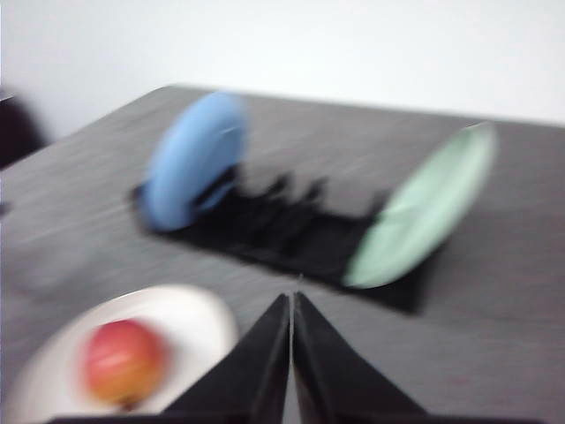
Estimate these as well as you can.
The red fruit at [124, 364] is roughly 7.2 centimeters across.
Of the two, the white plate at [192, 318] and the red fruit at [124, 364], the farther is the white plate.
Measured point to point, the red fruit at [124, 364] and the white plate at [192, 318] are 11.0 centimeters apart.
